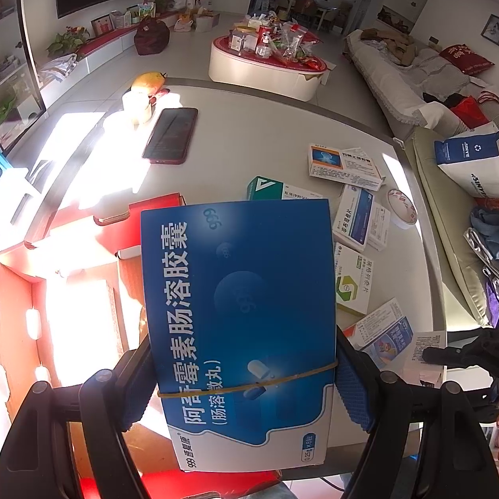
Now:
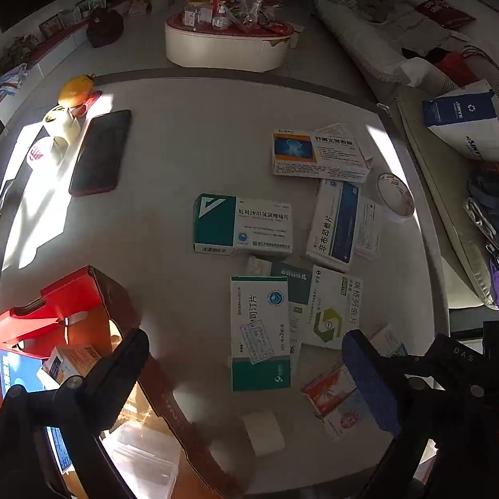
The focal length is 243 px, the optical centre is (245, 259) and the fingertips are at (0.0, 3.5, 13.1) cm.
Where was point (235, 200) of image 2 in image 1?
[282, 185]
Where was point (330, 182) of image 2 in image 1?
[351, 187]
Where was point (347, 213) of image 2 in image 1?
[363, 210]
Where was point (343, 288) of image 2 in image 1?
[358, 263]
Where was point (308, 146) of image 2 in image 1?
[337, 158]
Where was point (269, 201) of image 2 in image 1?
[307, 190]
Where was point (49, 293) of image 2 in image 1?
[137, 208]
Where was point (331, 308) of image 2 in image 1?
[349, 276]
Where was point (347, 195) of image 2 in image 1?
[363, 198]
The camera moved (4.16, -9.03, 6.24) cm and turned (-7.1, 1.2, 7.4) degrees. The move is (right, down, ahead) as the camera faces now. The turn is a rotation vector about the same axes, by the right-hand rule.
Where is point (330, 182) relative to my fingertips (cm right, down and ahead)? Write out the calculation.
In image 1: (351, 187)
Lens distortion: too large to triangulate
Depth ≈ 30.1 cm
Right of the camera ≈ 11.4 cm
Down from the camera ≈ -10.2 cm
From the fingertips = (right, down, depth) - fingertips = (11.4, -10.2, 30.1) - (0.0, 3.5, 13.1) = (11.4, -13.7, 17.0) cm
Would the fingertips close on that exact spot? no
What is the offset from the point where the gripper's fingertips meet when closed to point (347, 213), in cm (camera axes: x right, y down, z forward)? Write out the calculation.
In image 1: (363, 210)
Lens distortion: too large to triangulate
Depth ≈ 29.5 cm
Right of the camera ≈ 13.3 cm
Down from the camera ≈ -5.9 cm
From the fingertips = (right, down, depth) - fingertips = (13.3, -5.9, 29.5) - (0.0, 3.5, 13.1) = (13.3, -9.4, 16.4) cm
Would the fingertips close on that exact spot? no
